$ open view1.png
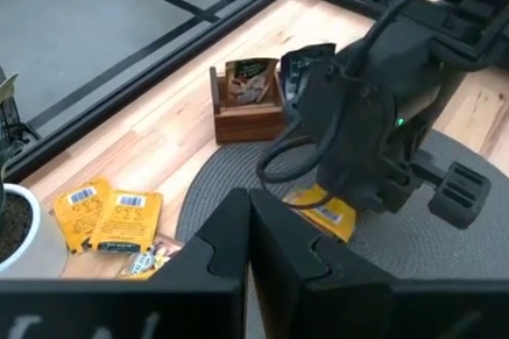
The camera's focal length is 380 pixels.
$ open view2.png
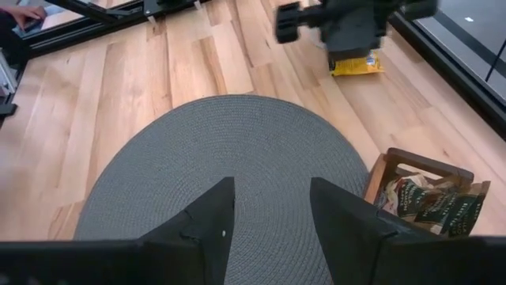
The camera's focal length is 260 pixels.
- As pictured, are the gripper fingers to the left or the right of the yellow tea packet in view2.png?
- left
